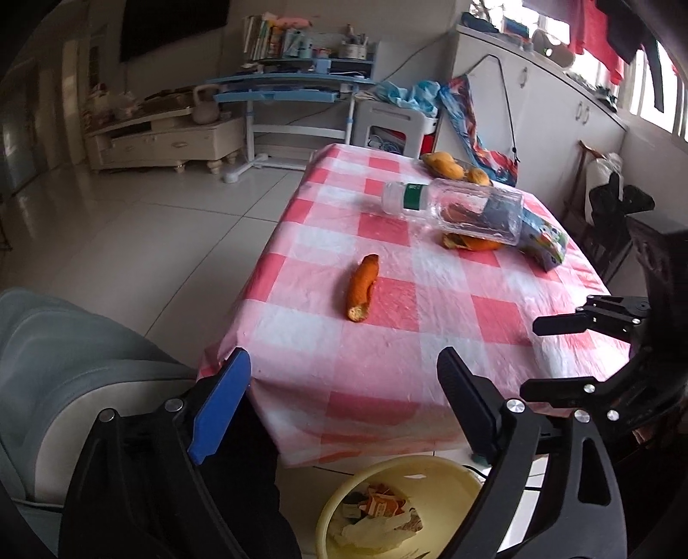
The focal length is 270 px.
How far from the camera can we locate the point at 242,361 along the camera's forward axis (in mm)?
110

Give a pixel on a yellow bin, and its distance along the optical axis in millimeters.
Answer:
(344, 495), 225 millimeters

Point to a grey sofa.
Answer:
(65, 366)

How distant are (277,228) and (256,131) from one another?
1.430 m

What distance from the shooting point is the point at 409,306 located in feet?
0.680

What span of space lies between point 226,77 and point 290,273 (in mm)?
1276

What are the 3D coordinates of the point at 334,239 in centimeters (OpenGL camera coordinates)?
(-0.8, 4.0, -26.0)

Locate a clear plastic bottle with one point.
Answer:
[460,210]

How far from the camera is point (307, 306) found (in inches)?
7.62

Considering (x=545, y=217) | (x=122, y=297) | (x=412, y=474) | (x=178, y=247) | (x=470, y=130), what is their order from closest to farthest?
1. (x=412, y=474)
2. (x=545, y=217)
3. (x=122, y=297)
4. (x=178, y=247)
5. (x=470, y=130)

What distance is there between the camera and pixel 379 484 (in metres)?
0.388

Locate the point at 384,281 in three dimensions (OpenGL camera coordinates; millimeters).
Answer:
(36, -1, -227)

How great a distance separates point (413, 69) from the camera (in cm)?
109.9

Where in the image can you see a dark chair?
(619, 215)

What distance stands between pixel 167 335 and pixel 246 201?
76.2 centimetres

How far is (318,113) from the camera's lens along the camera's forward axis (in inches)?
52.41

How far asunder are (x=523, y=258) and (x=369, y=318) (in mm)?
251

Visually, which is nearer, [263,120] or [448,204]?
[448,204]

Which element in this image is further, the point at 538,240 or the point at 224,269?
the point at 224,269

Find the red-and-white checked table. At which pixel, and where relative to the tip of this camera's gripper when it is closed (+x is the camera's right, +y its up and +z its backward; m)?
(430, 344), offset (0.064, -0.012, -0.051)

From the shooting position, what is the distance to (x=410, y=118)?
106.0cm

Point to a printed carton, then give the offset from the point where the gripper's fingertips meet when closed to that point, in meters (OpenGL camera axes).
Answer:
(544, 245), offset (0.245, 0.076, -0.122)

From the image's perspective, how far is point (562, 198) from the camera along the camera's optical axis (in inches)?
45.36
